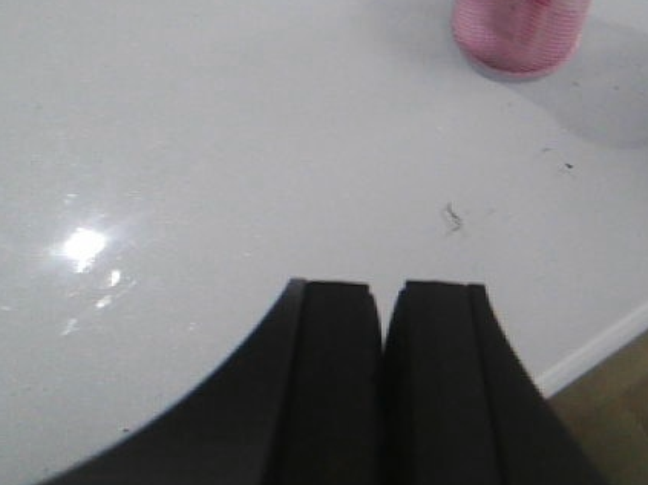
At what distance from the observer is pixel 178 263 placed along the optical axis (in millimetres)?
409

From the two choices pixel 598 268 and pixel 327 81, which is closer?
pixel 598 268

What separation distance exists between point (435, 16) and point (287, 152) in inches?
5.32

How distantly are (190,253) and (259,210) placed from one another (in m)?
0.043

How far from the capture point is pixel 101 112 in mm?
453

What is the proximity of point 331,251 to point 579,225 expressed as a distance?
13.5cm

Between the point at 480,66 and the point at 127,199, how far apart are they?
221 mm

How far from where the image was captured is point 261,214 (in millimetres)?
417

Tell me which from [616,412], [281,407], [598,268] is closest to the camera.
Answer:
[281,407]

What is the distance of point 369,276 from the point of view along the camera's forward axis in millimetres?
398

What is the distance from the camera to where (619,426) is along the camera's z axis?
3.599ft

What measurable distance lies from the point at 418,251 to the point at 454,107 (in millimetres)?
96

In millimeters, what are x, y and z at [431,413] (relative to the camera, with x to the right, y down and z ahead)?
(12, 19, 84)

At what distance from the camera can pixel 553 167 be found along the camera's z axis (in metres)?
0.415

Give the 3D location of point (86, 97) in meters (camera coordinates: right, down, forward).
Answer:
(-0.141, -0.087, 0.458)

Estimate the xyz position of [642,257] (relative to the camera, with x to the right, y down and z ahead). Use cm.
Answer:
(16.8, 0.9, 39.0)

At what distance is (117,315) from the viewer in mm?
399

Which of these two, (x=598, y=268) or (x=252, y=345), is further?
(x=598, y=268)

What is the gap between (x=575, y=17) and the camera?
1.325 ft

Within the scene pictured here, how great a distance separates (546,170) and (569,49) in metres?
0.081

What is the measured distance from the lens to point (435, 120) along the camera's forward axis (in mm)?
434

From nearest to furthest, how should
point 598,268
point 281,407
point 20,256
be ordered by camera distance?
1. point 281,407
2. point 598,268
3. point 20,256
